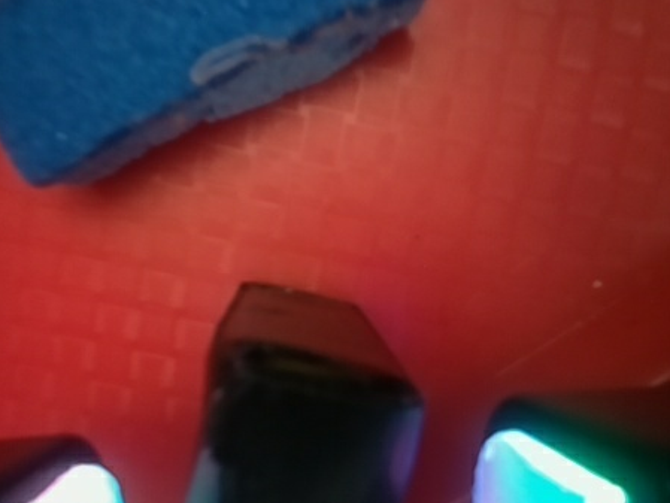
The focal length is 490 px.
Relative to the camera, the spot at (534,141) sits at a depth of 3 in.
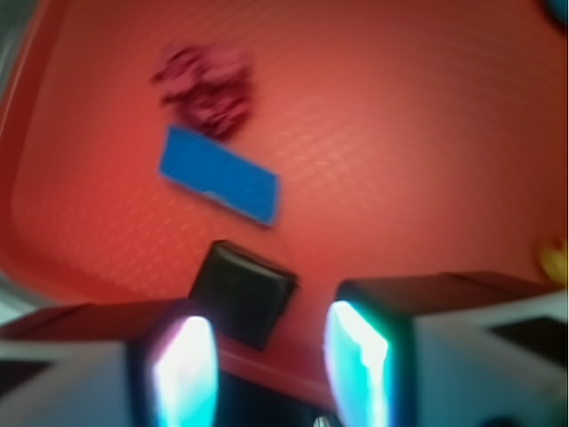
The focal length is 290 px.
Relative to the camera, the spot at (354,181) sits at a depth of 6 in.
